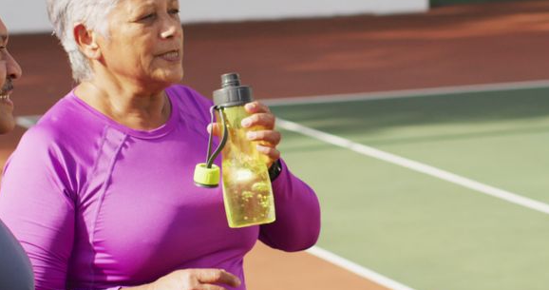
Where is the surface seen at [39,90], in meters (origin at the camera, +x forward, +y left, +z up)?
(16.89, 2.75, 0.63)

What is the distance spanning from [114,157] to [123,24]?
31cm

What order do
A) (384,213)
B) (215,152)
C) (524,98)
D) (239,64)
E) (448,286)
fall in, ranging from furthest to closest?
(239,64) > (524,98) > (384,213) > (448,286) > (215,152)

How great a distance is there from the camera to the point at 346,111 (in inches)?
569

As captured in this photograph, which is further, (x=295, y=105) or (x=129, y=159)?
(x=295, y=105)

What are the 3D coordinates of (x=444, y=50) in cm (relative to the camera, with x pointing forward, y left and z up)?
(1950, -231, 127)

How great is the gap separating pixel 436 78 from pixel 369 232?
797 cm

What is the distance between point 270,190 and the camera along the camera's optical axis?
3.34m

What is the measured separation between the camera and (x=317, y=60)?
18935 mm

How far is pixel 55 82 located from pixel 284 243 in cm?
1422

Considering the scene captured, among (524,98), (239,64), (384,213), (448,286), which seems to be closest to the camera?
(448,286)

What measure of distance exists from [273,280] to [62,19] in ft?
16.2

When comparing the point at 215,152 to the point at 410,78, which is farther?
the point at 410,78

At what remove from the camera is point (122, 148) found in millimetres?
3301

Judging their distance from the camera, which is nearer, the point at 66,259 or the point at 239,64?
the point at 66,259

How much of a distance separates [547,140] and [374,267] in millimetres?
4457

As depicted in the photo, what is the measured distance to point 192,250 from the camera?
3.32 metres

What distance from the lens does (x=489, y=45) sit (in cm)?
1996

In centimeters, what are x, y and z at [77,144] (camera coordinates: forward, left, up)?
(330, 45, 0)

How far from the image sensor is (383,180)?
10930 mm

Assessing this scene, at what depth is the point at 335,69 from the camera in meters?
18.0

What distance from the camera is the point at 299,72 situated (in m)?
17.8

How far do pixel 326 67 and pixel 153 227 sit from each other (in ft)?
49.2
